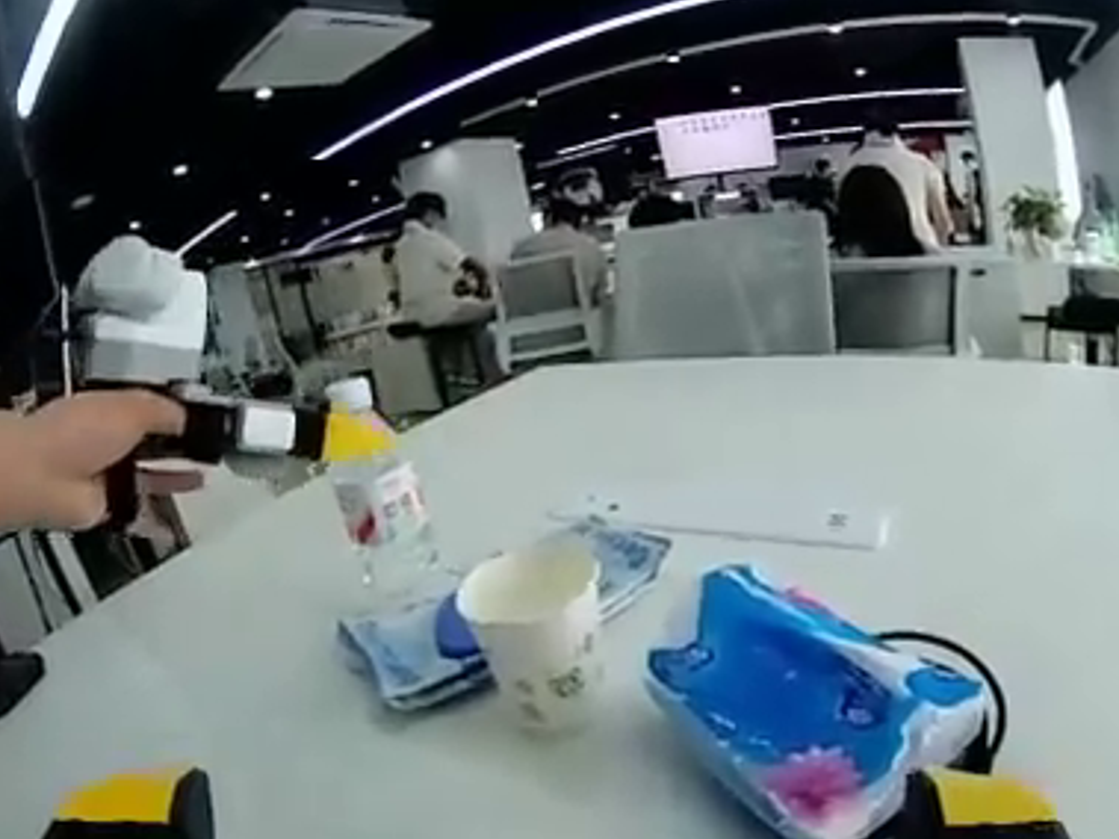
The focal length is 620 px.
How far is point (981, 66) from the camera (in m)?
3.12
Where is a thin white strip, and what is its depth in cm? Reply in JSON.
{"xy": [467, 78], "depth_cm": 397.5}
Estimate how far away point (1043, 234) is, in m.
2.14
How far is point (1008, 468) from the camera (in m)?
0.47
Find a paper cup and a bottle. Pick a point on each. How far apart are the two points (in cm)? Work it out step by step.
Paper cup: pixel (538, 645), depth ≈ 29.5 cm
Bottle: pixel (376, 483), depth ≈ 43.2 cm
Offset in the image plane ≈ 14.2 cm
Depth offset = 43.2 − 29.5 = 13.7 cm
Total distance = √(offset in the image plane² + depth offset²) = √(14.2² + 13.7²) = 19.7 cm
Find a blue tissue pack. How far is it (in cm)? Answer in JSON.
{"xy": [807, 713], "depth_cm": 23.0}
